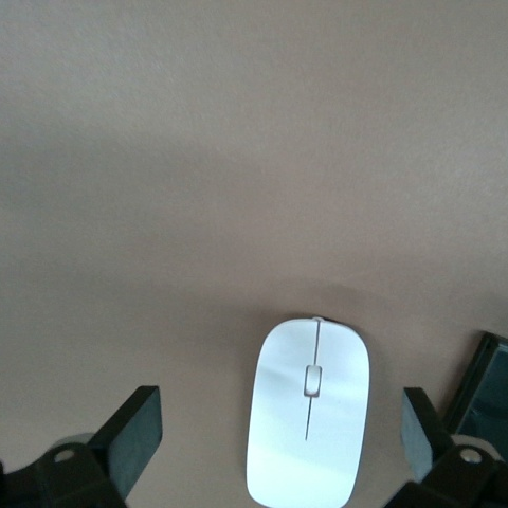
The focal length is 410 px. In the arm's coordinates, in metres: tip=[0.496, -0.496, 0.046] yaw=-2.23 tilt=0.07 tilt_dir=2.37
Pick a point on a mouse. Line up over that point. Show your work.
Mouse: pixel (311, 378)
Going straight down, the gripper lands at: (285, 379)
Offset right in the picture ≈ 0.012 m
Offset up in the picture ≈ 0.001 m
Picture right, in the arm's axes = (cos(yaw), sin(yaw)) = (cos(-2.23), sin(-2.23)) = (-0.612, -0.790)
Picture up, in the arm's axes = (-sin(yaw), cos(yaw)) = (0.790, -0.612)
Move = offset right * picture right + offset up * picture up = 0.012 * (-0.612, -0.790) + 0.001 * (0.790, -0.612) = (-0.007, -0.010) m
Goal = tip + move = (0.496, -0.496) + (-0.007, -0.010) = (0.489, -0.506) m
Distance to move = sqrt((-0.007)^2 + (-0.010)^2) = 0.012 m
Lined up to begin with (within 0.02 m)? 0.012 < 0.02, so yes
